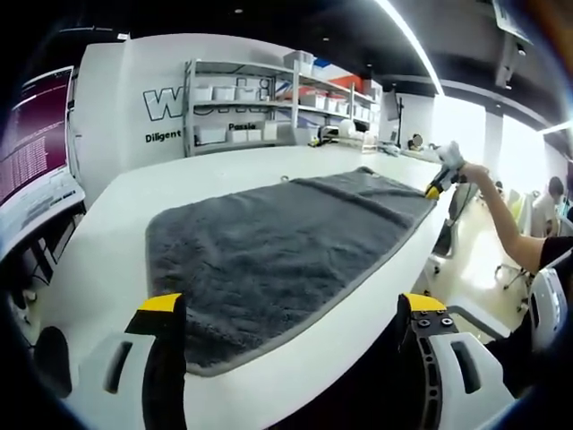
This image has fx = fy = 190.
Query: does point 440,141 sit closer to the lens than the grey towel located at 286,242 does
Yes or no?
Result: no
Query: How much farther from the camera is point 216,150 than the white table located at 134,193 in m? Leave out the unit.
Result: 1.95
Query: Depth estimate for point 368,70, please. (Unit: m) Leave out the unit.
Result: 3.55
Query: Find the depth of point 251,84. (Unit: m) Leave out the unit.
Result: 2.53
Query: Which is closer: point 385,176, point 337,54?
Result: point 385,176
